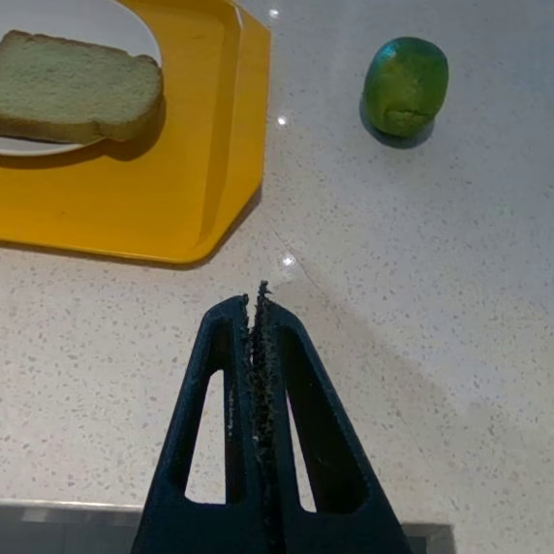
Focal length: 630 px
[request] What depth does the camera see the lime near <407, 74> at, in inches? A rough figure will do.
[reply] 18 in
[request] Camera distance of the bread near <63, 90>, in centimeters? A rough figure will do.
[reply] 45 cm
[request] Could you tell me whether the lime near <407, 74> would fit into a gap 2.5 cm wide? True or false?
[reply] False
